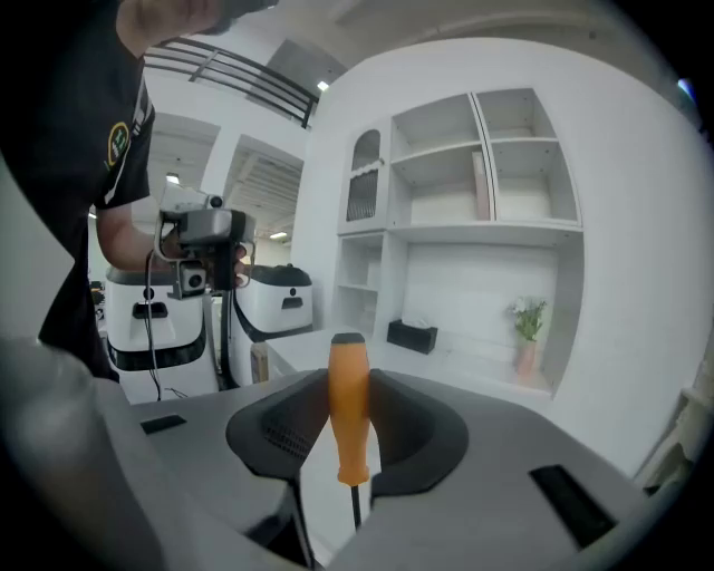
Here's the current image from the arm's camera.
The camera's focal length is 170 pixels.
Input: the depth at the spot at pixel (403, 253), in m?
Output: 0.776 metres.
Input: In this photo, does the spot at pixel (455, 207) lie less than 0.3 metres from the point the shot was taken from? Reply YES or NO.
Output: NO.
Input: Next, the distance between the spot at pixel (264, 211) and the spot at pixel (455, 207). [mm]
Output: 3952 millimetres.
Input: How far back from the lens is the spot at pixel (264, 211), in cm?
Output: 339.1 centimetres.
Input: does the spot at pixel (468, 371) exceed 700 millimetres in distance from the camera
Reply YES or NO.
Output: NO.
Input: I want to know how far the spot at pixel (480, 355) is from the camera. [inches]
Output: 22.4 inches.
